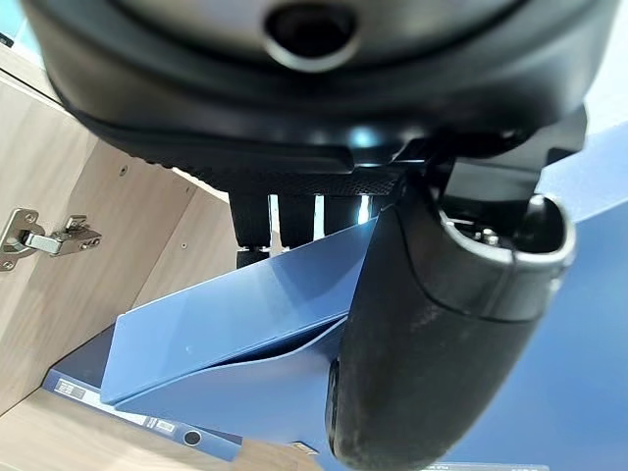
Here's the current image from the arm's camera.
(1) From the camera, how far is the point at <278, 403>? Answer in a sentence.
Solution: Measured from the camera, the point at <278, 403> is 14 centimetres away.
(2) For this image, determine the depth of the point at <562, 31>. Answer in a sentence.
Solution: The point at <562, 31> has a depth from the camera of 4 centimetres.
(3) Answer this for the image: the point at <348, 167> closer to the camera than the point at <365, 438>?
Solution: yes
